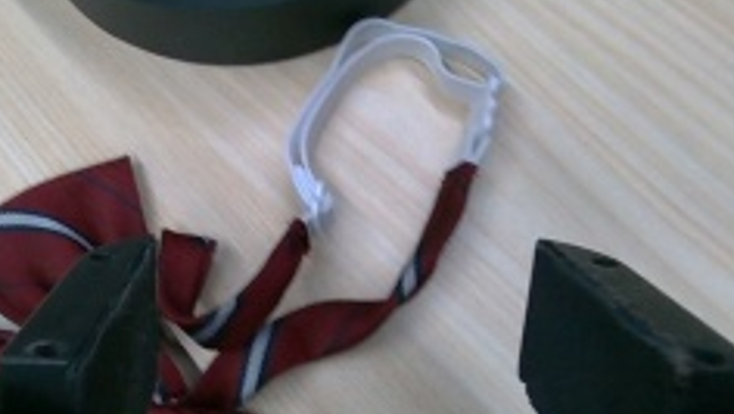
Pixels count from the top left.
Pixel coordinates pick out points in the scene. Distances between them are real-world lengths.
The straight-line distance between point (679, 82) and point (132, 141) is 16.3 centimetres.
The straight-line distance between point (707, 312) and point (297, 368) is 11.0 centimetres.
The straight-line distance between point (433, 406) and point (374, 250) is 4.5 centimetres.
